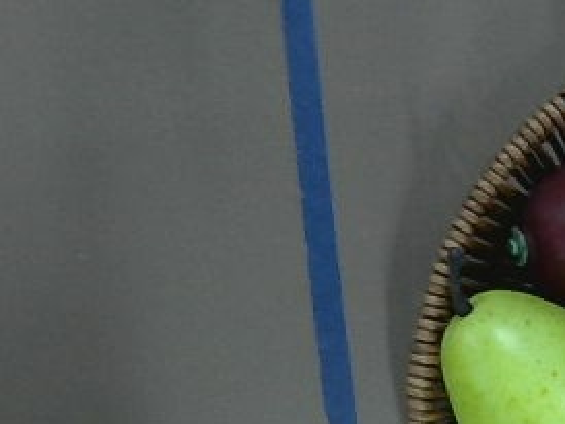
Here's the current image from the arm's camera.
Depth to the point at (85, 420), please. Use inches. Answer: 12.1
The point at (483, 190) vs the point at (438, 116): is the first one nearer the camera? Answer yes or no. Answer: Yes
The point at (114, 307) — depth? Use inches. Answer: 12.2
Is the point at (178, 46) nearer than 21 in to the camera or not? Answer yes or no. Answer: Yes
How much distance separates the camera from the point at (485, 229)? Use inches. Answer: 10.5
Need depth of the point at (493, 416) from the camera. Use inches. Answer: 9.4
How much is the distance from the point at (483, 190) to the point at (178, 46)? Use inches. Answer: 4.3
